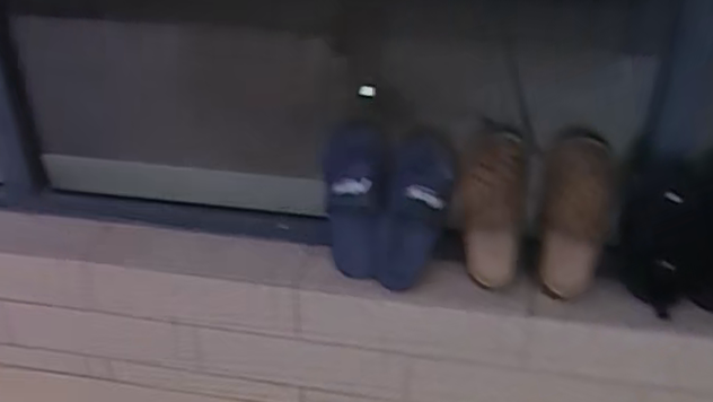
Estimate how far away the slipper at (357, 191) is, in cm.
127.0
